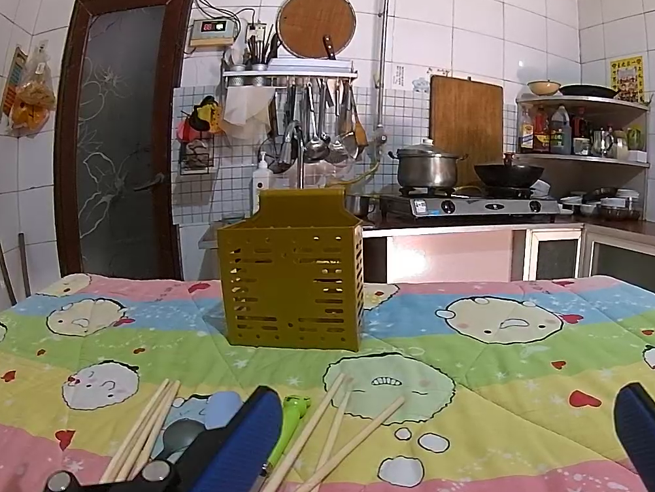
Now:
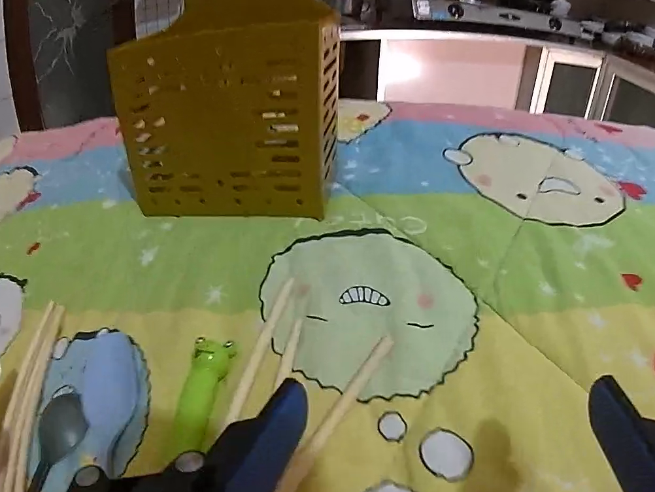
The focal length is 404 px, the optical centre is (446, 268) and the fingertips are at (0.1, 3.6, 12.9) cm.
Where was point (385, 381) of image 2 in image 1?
[399, 416]
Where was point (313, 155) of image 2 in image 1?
[352, 309]
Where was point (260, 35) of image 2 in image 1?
[318, 234]
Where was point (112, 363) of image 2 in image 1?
[226, 407]
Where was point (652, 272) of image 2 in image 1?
[576, 358]
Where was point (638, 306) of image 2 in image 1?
[561, 375]
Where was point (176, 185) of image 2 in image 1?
[258, 324]
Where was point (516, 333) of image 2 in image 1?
[477, 395]
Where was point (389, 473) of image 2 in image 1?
[401, 452]
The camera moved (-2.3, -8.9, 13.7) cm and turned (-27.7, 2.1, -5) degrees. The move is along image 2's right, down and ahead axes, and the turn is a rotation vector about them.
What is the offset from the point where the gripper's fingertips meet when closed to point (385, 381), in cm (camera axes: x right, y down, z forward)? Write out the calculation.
Same point in image 1: (399, 416)
Lens distortion: small
With the camera's turn undone = (399, 416) rotated by (27.7, -2.1, 5) degrees = (383, 210)
Shift in y = 210 − 381 = -171 px
Pixels from centre = 210 − 268 = -58 px
Depth = (focal length × move down − pixels from centre × move ahead) / shift = (404 × (-8.9) − (-58) × 13.7) / (-171) = (-3595.6 − (-794.6)) / (-171) = -2801 / (-171) = 16.4 cm
Right of the camera ≈ -2.5 cm
Down from the camera ≈ 4.8 cm
From the fingertips = (right, down, depth) − fingertips = (-2.5, 4.8, 16.4) − (0.1, 3.6, 12.9) = (-2.6, 1.2, 3.5) cm
Between the fingers? no
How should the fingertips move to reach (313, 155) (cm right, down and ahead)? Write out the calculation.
Same point in image 1: (352, 309)
Lens distortion: too large to triangulate
Estimated depth ≈ 23.4 cm
Right of the camera ≈ -8.2 cm
Down from the camera ≈ -7.0 cm
From the fingertips = (right, down, depth) − fingertips = (-8.2, -7.0, 23.4) − (0.1, 3.6, 12.9) = (-8.3, -10.6, 10.5) cm
Between the fingers? no
